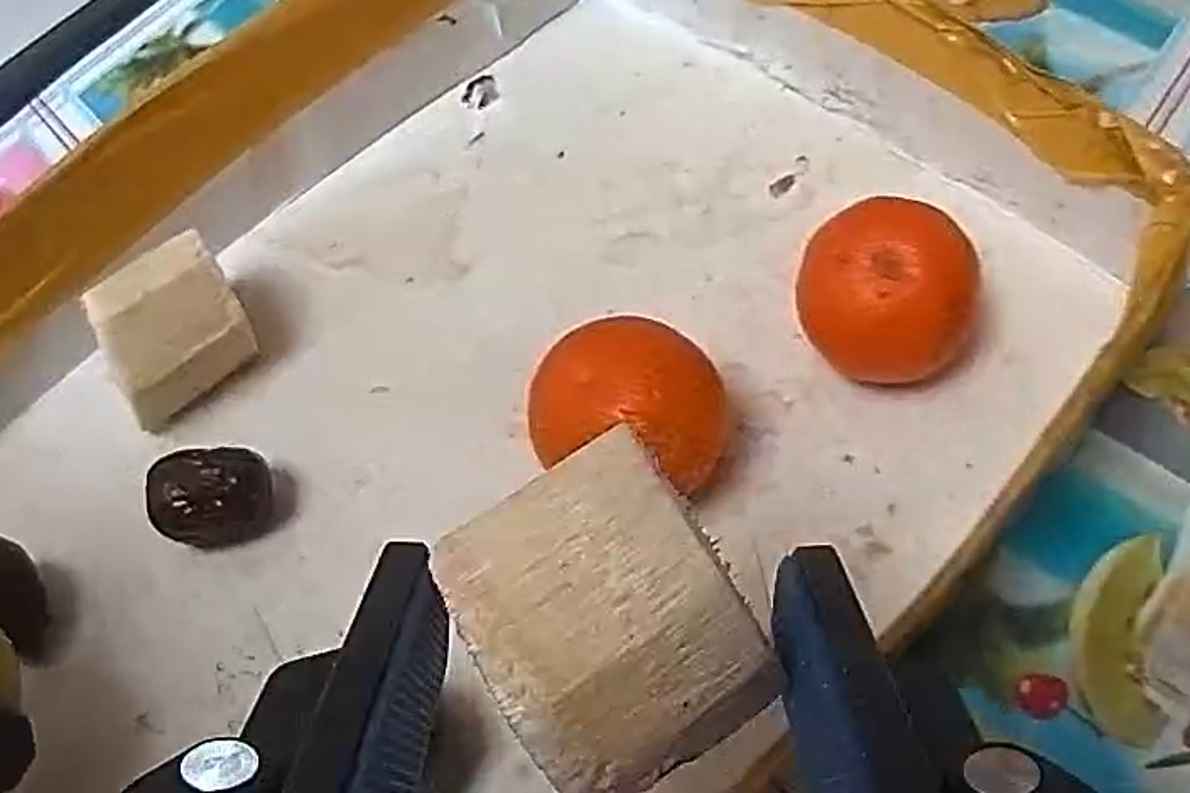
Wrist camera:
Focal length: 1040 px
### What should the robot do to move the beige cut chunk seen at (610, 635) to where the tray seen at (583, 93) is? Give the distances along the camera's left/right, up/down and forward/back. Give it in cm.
0.5 cm left; 8.9 cm up; 15.5 cm forward

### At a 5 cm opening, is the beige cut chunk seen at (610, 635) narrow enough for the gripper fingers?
yes

